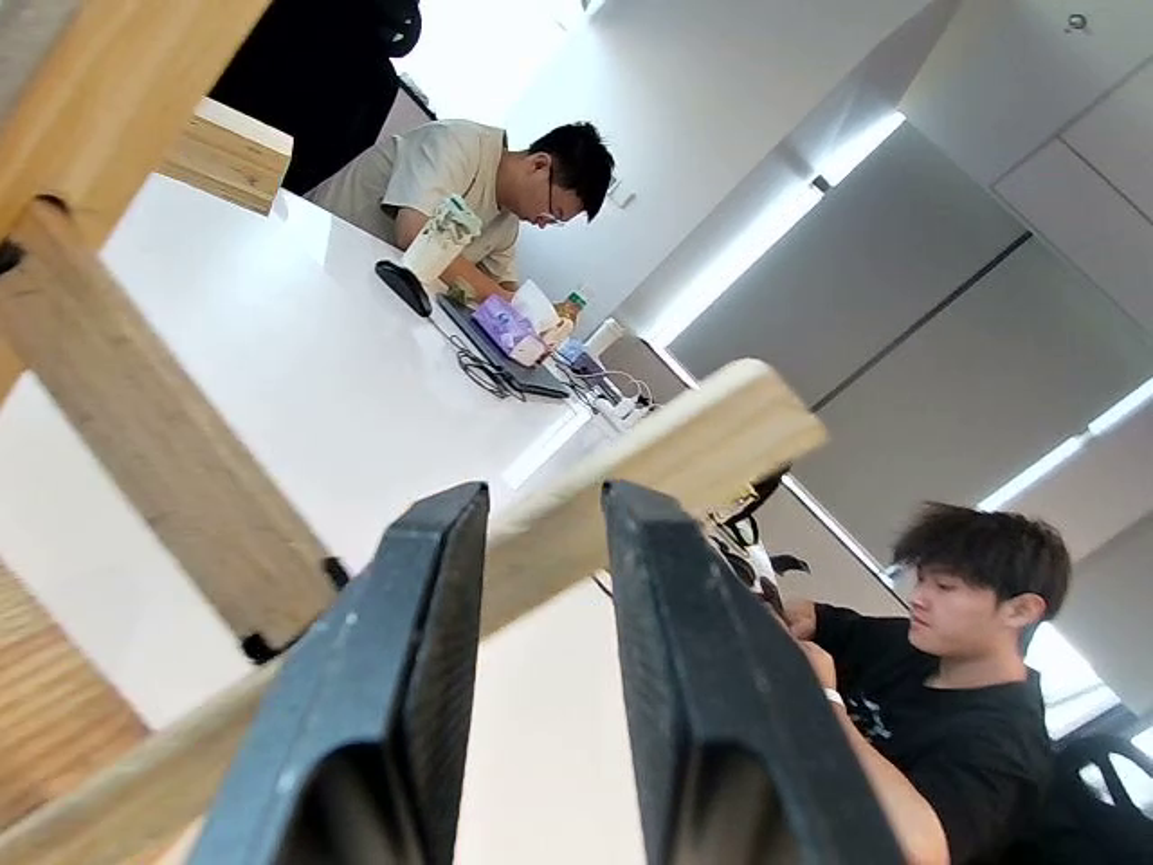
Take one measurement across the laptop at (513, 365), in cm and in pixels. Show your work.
Physical span ≈ 26.2 cm
Edges: (446, 312), (553, 397)
Apparent span = √((553 - 446)² + (397 - 312)²) = 137 px
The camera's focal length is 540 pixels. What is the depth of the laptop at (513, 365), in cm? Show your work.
Distance = focal length × physical span / apparent span = 540 × 26.2 / 137 = 103.3 cm
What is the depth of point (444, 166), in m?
1.115
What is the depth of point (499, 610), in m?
0.103
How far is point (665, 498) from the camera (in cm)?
9.2
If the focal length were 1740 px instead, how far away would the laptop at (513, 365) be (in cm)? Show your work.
Distance = focal length × physical span / apparent span = 1740 × 26.2 / 137 = 332.8 cm
